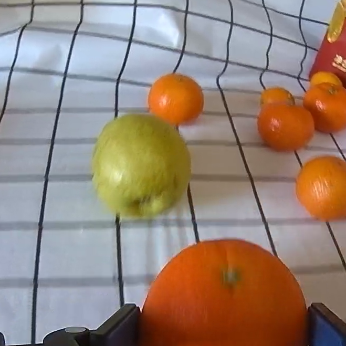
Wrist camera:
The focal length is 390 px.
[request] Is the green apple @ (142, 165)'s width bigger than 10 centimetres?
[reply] No.
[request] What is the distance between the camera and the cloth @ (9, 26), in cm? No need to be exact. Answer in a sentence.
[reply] The distance between the lens and the cloth @ (9, 26) is 28 centimetres.
